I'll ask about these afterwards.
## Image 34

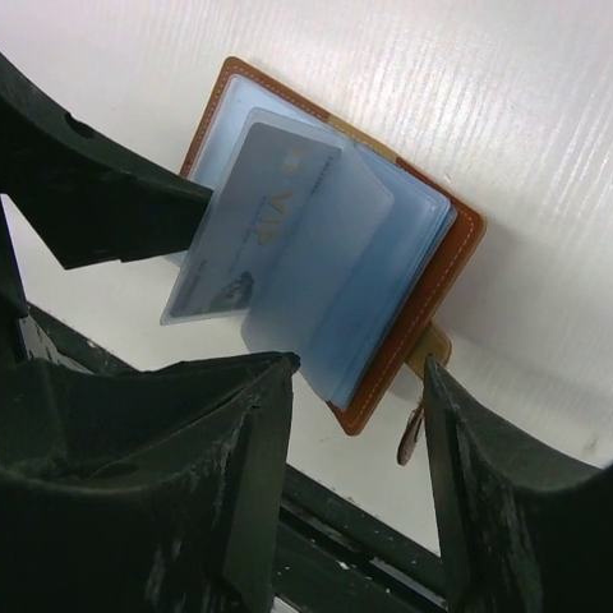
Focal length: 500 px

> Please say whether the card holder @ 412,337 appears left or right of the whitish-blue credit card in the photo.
right
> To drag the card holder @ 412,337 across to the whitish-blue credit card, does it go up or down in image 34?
up
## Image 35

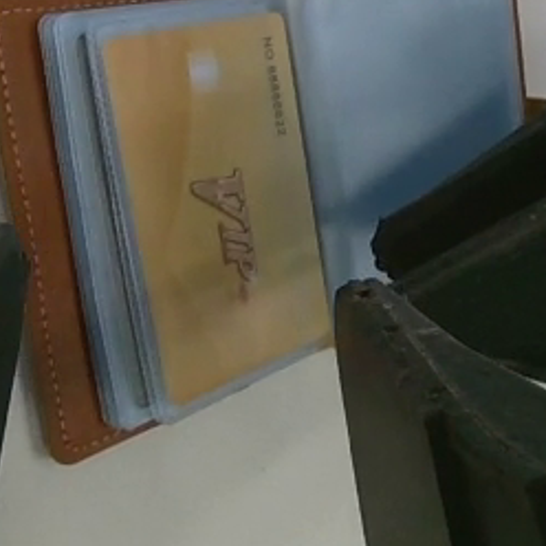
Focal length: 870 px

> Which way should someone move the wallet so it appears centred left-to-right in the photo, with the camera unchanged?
left
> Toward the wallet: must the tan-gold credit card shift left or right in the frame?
right
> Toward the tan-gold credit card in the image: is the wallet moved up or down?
down
